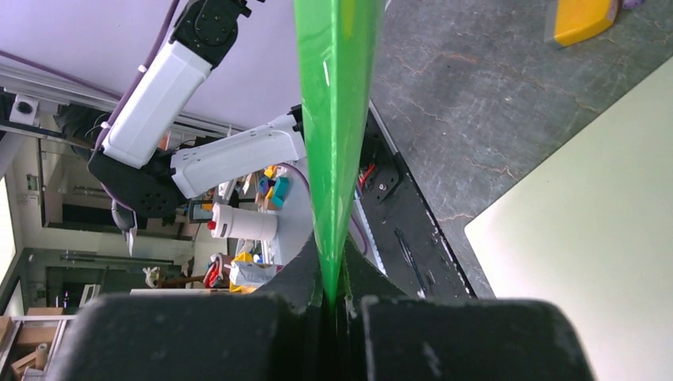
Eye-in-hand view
the spot at pixel (67, 17) further than 1 metre from cam
Write 1 for yes and 0 for no. -> 0
the spot at pixel (374, 182) further than 1 metre from cam
Write 1 for yes and 0 for no. -> 0
the spot at pixel (598, 20) further than 0.5 metres from cam
Write 1 for yes and 0 for no. -> 0
the spot at pixel (73, 229) further than 9 metres from cam
Write 1 for yes and 0 for no. -> 0
the spot at pixel (419, 28) further than 0.87 metres from cam
Write 1 for yes and 0 for no. -> 0
the spot at pixel (393, 193) further than 0.4 metres from cam
Write 1 for yes and 0 for no. -> 1
For the log: distance between the spot at pixel (374, 182) and the spot at pixel (73, 229)? Use meters. Tell me briefly. -> Somewhere around 4.629 metres.
1.7 metres: is the spot at pixel (240, 100) farther than that from the camera? Write 1 for yes and 0 for no. -> 0
